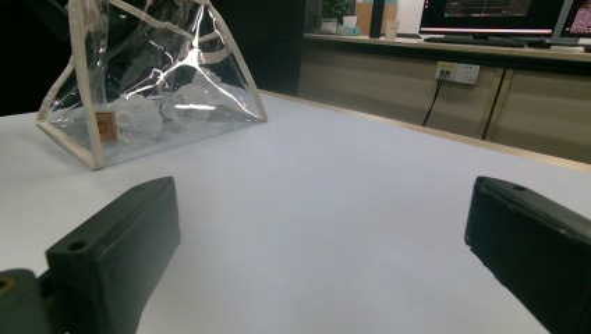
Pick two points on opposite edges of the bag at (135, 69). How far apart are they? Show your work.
Real span ~ 25.6 cm
Edge pixels: (47, 95), (234, 41)
Apparent span = sqrt((234 - 47)**2 + (95 - 41)**2) = 195 px
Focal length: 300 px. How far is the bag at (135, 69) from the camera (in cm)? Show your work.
Depth = focal length * real span / apparent span = 300 * 25.6 / 195 = 39.4 cm
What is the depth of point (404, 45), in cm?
150.6
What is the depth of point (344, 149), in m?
0.383
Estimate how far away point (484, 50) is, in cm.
131.5
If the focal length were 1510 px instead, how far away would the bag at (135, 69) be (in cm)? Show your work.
Depth = focal length * real span / apparent span = 1510 * 25.6 / 195 = 198.2 cm
